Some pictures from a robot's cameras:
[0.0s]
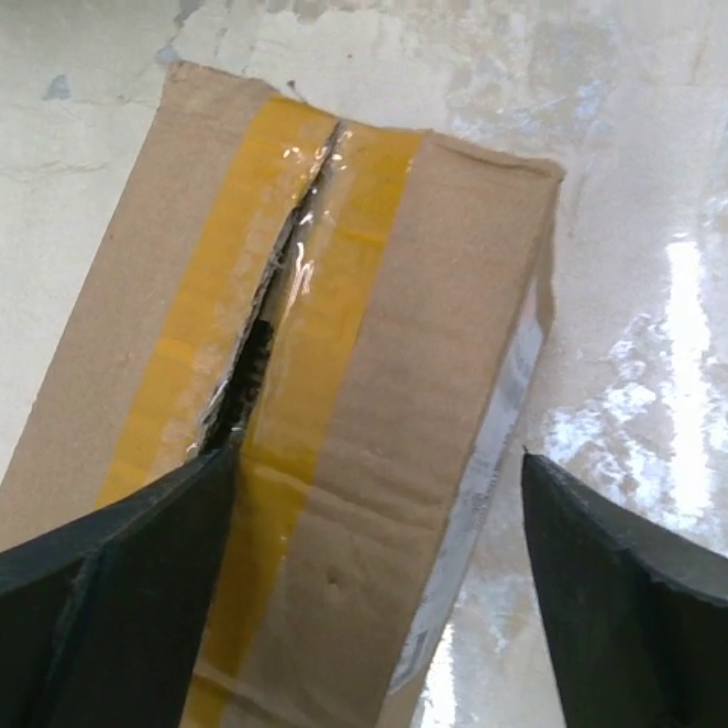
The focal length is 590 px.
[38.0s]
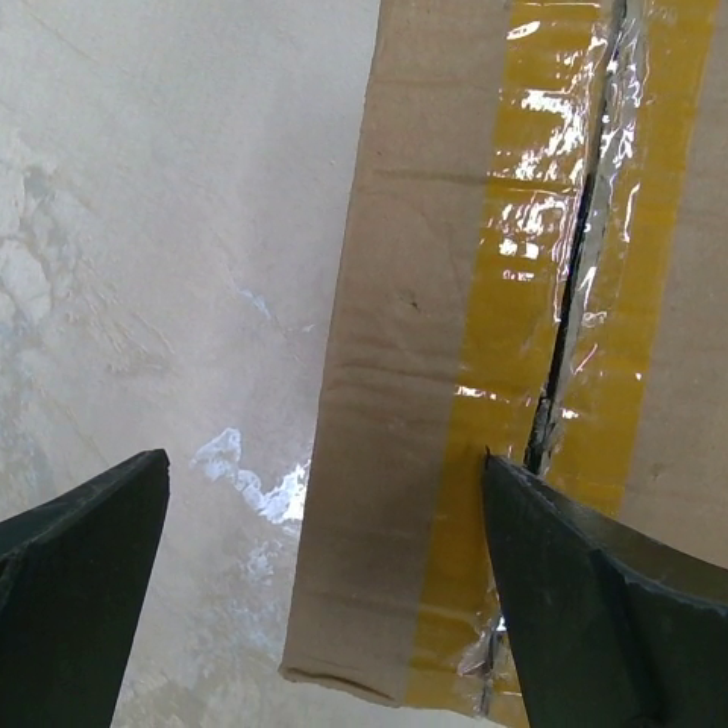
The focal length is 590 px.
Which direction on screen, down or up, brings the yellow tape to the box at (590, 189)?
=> Down
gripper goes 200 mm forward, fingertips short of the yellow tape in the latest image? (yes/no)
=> No
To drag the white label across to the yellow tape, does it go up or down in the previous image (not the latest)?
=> Up
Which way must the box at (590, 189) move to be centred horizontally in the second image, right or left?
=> Left
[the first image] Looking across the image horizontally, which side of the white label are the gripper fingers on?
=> Left
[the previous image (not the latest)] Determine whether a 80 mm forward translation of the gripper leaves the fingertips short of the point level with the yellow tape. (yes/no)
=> No
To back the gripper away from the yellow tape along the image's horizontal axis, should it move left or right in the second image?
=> Left
